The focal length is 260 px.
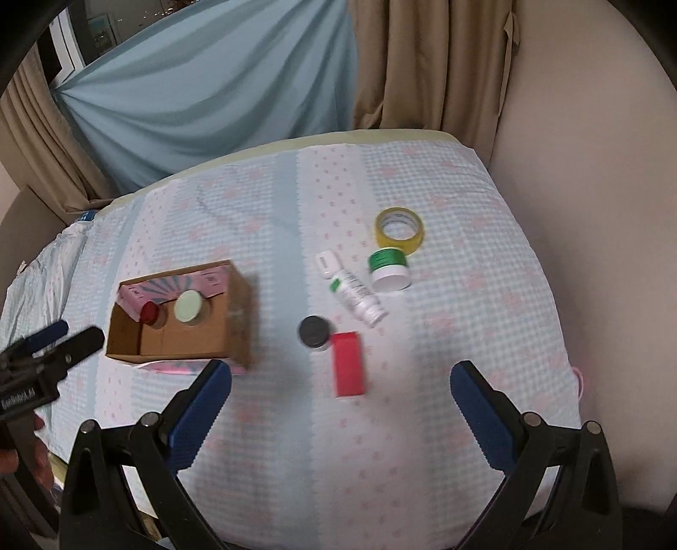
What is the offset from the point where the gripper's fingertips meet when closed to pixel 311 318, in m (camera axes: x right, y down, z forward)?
(-0.046, 0.012, 0.282)

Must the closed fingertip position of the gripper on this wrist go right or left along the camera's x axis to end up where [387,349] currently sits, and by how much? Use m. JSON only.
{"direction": "right", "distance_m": 0.076}

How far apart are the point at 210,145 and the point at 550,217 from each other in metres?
1.220

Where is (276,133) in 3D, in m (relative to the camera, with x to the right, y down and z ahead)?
(-0.248, -0.603, 0.867)

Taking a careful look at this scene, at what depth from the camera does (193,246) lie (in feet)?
1.794

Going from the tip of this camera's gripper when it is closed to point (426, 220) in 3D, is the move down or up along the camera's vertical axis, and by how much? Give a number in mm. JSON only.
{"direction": "up", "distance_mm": 181}

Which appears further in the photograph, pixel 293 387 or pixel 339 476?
pixel 293 387

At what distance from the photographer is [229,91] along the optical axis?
0.672 m

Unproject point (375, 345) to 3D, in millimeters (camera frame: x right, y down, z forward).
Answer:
(59, 93, 420)

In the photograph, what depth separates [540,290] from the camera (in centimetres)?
42.5

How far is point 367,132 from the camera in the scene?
0.690 meters

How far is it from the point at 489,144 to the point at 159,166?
4.406 ft

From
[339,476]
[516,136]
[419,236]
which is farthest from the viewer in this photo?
[516,136]

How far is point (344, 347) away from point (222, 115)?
941 mm

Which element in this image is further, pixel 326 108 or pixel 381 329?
pixel 326 108

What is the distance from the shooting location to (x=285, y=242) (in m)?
0.524

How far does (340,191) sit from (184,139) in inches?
30.58

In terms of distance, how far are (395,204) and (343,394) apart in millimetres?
402

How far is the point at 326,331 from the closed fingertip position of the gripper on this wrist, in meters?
0.277

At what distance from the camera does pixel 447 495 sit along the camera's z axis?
0.292 meters

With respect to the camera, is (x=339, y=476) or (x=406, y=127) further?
(x=406, y=127)

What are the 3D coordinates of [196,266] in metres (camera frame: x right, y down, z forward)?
(-0.250, -0.037, 0.406)

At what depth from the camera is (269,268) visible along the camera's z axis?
50.1cm

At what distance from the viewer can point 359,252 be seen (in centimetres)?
49.9

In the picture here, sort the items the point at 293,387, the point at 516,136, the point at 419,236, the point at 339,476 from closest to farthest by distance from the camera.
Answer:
the point at 339,476 < the point at 293,387 < the point at 419,236 < the point at 516,136

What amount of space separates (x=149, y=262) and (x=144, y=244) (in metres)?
0.082

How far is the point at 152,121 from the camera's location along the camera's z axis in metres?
0.672
